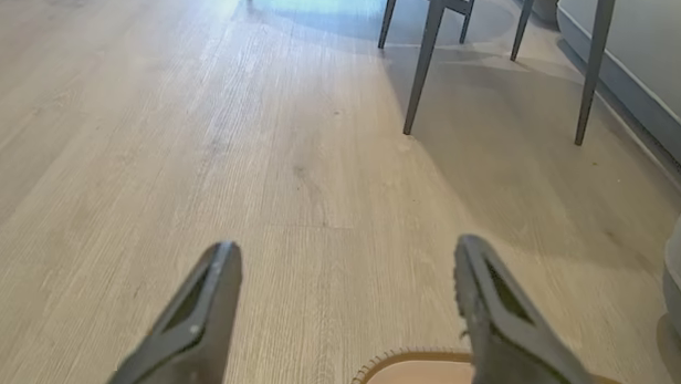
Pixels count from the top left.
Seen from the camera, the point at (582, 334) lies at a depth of 73.6 cm.
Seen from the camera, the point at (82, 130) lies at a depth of 105.4 cm.
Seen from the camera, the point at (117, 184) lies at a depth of 92.7 cm.
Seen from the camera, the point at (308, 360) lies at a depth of 67.3 cm.
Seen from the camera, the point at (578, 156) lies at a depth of 113.7 cm.
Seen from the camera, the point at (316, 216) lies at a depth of 90.2 cm.
